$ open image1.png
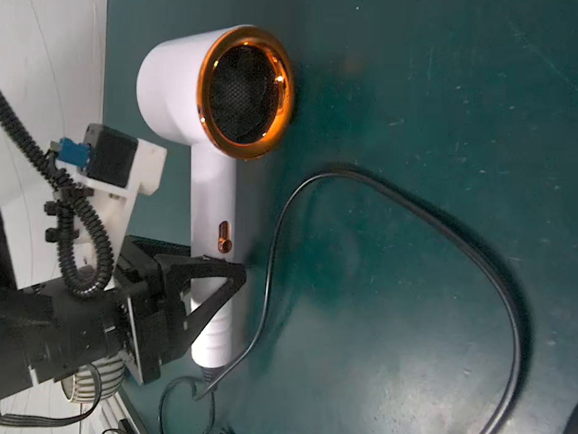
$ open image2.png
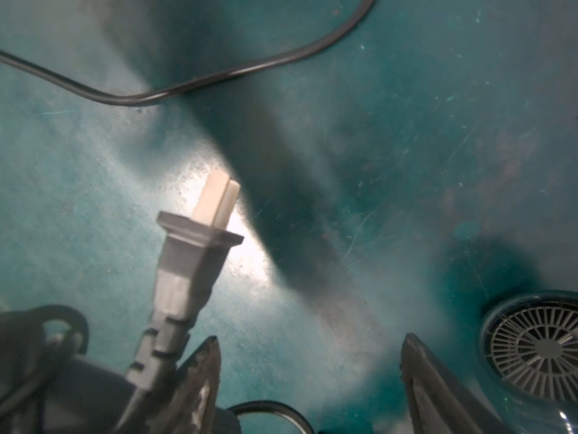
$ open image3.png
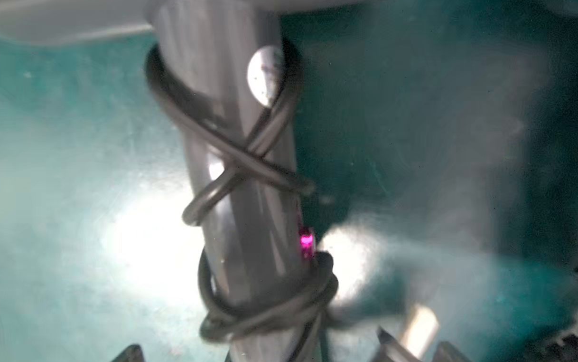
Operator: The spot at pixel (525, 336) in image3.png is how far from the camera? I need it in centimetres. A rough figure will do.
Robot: 14 cm
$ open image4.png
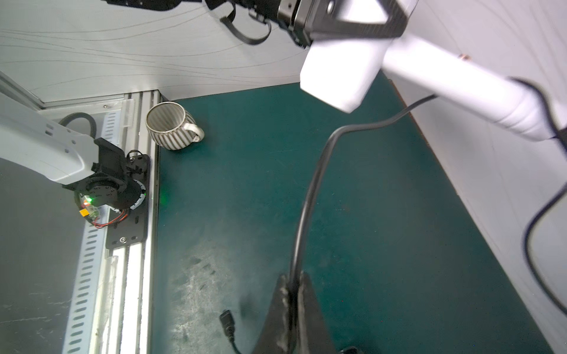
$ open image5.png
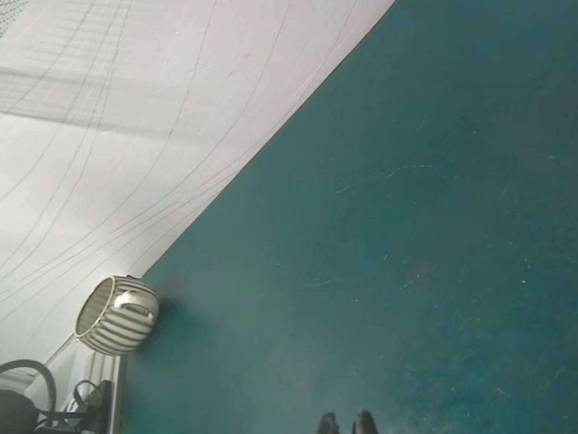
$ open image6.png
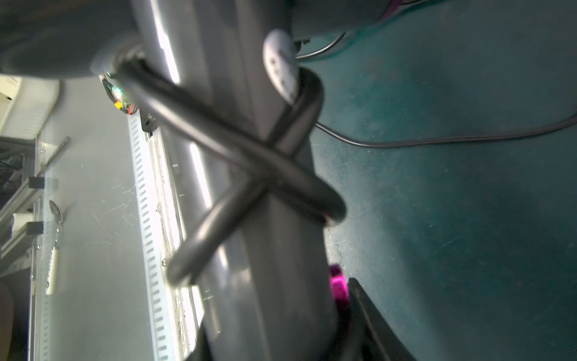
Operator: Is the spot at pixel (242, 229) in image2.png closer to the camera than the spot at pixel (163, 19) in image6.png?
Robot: No
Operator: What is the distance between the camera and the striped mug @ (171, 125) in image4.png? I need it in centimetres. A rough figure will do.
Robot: 49 cm
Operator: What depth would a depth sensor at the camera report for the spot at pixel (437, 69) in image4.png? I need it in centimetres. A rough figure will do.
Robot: 18 cm
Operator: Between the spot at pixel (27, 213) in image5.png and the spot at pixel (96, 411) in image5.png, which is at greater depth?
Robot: The spot at pixel (27, 213) in image5.png
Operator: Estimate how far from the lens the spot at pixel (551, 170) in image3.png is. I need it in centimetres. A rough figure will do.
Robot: 12 cm
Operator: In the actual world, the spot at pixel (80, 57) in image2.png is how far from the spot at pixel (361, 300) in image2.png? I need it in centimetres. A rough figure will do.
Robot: 23 cm
